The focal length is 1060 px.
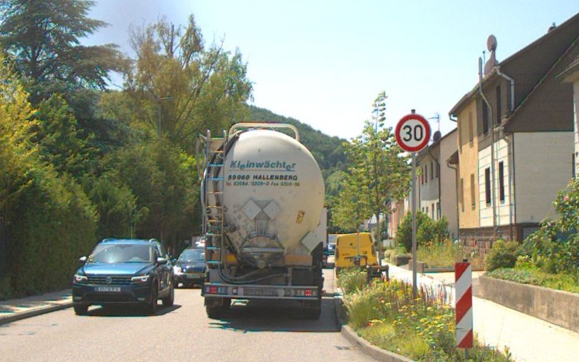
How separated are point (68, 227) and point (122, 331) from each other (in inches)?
557

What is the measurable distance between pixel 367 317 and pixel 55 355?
5.59m

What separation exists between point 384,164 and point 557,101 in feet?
48.3

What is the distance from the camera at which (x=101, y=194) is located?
4291 centimetres

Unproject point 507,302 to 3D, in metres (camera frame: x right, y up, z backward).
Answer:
(4.98, -2.64, -23.87)

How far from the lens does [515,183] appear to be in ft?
124

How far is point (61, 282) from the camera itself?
106ft

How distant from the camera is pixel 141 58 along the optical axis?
65.9 meters

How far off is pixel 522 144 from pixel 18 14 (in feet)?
112

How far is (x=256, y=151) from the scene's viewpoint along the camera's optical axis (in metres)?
20.8

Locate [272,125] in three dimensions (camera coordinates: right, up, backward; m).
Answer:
(-0.34, 1.06, -21.43)

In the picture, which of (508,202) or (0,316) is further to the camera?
(508,202)

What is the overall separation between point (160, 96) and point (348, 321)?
4479 centimetres

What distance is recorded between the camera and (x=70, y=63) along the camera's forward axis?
57.2 meters

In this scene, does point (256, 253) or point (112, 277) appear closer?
point (256, 253)

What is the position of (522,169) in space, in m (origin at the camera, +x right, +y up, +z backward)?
(8.38, 0.39, -37.92)

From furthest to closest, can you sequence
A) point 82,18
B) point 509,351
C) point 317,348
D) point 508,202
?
point 82,18 > point 508,202 > point 317,348 > point 509,351

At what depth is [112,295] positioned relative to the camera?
24.0m

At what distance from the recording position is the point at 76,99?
177ft

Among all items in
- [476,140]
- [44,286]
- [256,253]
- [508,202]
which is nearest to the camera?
[256,253]

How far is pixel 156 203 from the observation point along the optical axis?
5022 centimetres

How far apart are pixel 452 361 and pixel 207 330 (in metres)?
7.84

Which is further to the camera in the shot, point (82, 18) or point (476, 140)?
point (82, 18)
